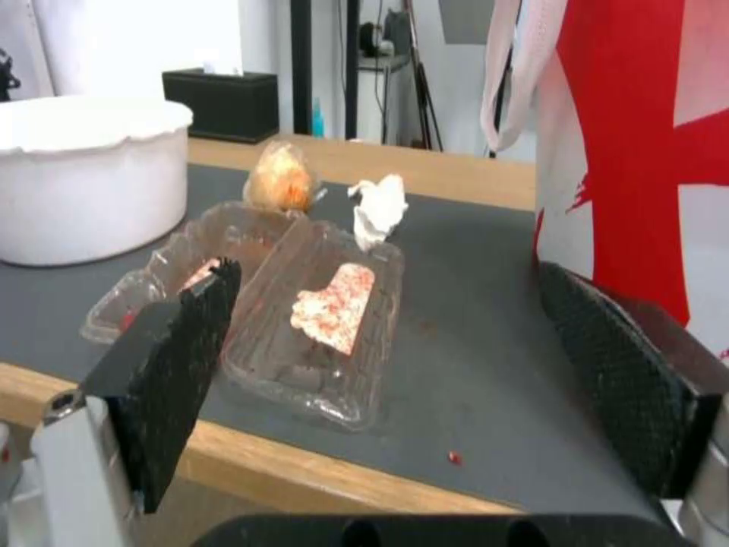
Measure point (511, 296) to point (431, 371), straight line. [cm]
12.8

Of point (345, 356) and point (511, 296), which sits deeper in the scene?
point (511, 296)

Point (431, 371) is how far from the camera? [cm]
27.7

